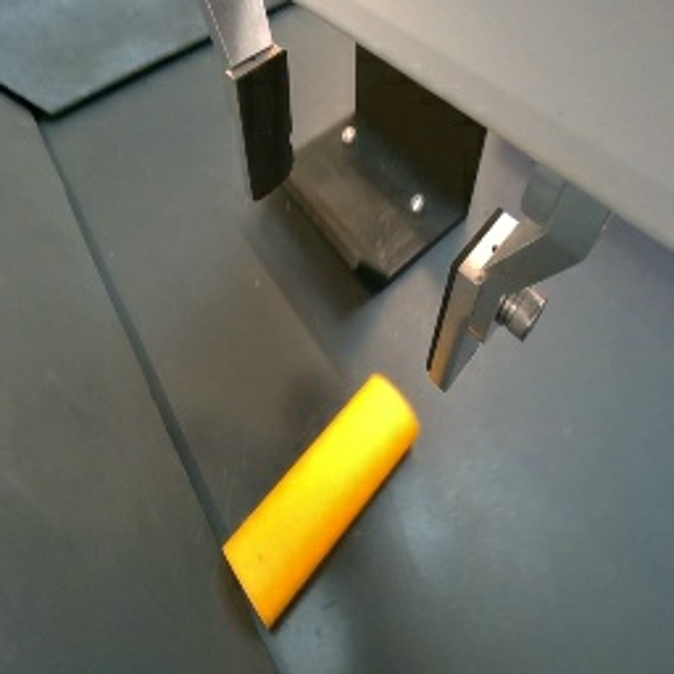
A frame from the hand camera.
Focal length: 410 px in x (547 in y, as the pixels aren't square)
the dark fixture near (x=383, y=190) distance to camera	29.7 cm
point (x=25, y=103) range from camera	35.7 cm
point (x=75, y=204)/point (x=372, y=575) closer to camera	point (x=372, y=575)
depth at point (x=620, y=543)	19.5 cm
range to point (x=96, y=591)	15.0 cm
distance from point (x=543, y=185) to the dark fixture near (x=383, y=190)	21.6 cm
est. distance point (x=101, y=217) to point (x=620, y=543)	36.2 cm
